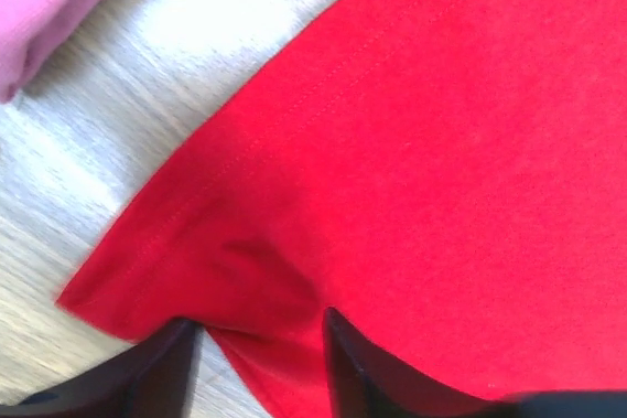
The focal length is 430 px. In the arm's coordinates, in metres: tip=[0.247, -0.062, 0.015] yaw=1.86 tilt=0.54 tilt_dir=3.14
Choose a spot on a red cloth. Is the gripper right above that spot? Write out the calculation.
Red cloth: at (414, 173)
Where the gripper would land: (257, 313)
Offset right in the picture ≈ 0.054 m
Offset up in the picture ≈ 0.046 m
Picture right, in the arm's axes = (cos(yaw), sin(yaw)) = (cos(1.86), sin(1.86)) = (-0.285, 0.958)
Picture up, in the arm's axes = (-sin(yaw), cos(yaw)) = (-0.958, -0.285)
Move = offset right * picture right + offset up * picture up = 0.054 * (-0.285, 0.958) + 0.046 * (-0.958, -0.285) = (-0.059, 0.039) m
Goal = tip + move = (0.247, -0.062) + (-0.059, 0.039) = (0.188, -0.023) m
Distance to move = sqrt((-0.059)^2 + 0.039^2) = 0.071 m
Lined up (within 0.02 m)? 0.071 >= 0.02, so no
